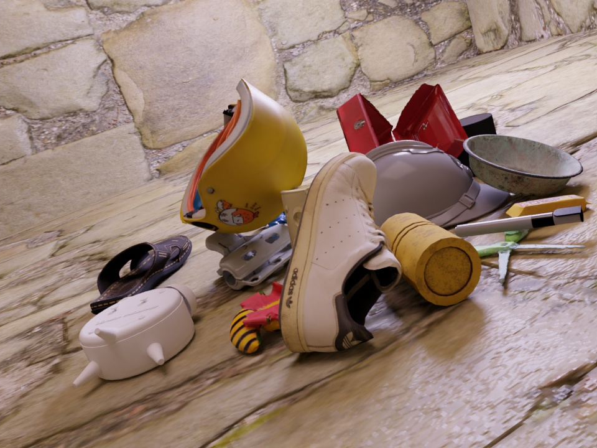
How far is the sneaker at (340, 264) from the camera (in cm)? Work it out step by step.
Opposite edges: (363, 154), (315, 351)
Physical size parallel to the image plane ≈ 20.9 cm
Size in pixels = √((363 - 315)² + (351 - 154)²) = 203 px
Focal length ≈ 570 px
Distance = focal length × physical size / size in pixels = 570 × 20.9 / 203 = 58.7 cm
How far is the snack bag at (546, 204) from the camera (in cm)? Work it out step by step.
Opposite edges: (508, 209), (586, 201)
Physical size parallel to the image plane ≈ 9.3 cm
Size in pixels = √((586 - 508)² + (209 - 201)²) = 78 px
Distance = focal length × physical size / size in pixels = 570 × 9.3 / 78 = 68.0 cm
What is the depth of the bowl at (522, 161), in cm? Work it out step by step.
Opposite edges: (463, 143), (581, 172)
Physical size parallel to the image plane ≈ 16.5 cm
Size in pixels = √((581 - 463)² + (172 - 143)²) = 122 px
Distance = focal length × physical size / size in pixels = 570 × 16.5 / 122 = 77.1 cm
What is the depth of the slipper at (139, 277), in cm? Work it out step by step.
Opposite edges: (97, 288), (191, 244)
Physical size parallel to the image plane ≈ 17.5 cm
Size in pixels = √((191 - 97)² + (288 - 244)²) = 104 px
Distance = focal length × physical size / size in pixels = 570 × 17.5 / 104 = 95.9 cm
